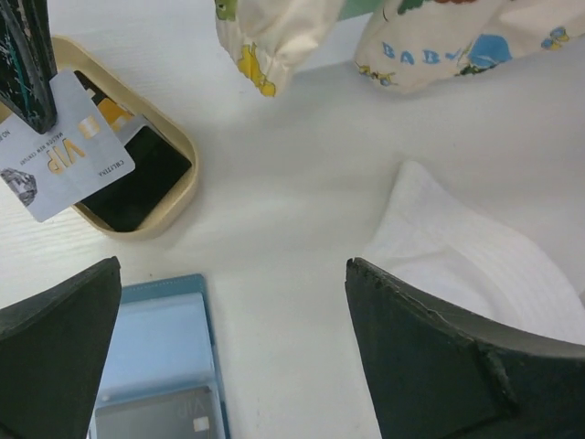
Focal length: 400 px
**Question:** Is it the tan oval tray @ 71,57 or the white cloth @ 446,249 that is farther from the gripper's fingertips?
a. the white cloth
b. the tan oval tray
**Answer:** b

**Question:** The blue card holder @ 161,360: which way does the white cloth @ 446,249 have to move to get there, right or left?
a. right
b. left
**Answer:** b

**Question:** Considering only the image's vertical axis, to reach the white cloth @ 446,249, which way does the blue card holder @ 161,360 need to move?
a. down
b. up
**Answer:** b

